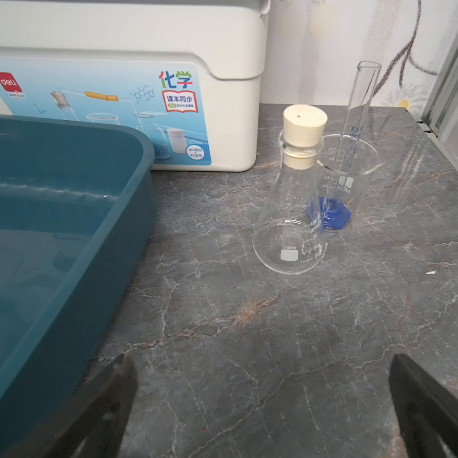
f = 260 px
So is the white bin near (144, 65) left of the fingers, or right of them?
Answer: left
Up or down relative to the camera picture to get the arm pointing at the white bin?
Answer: up
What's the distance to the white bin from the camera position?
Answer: 0.202 m
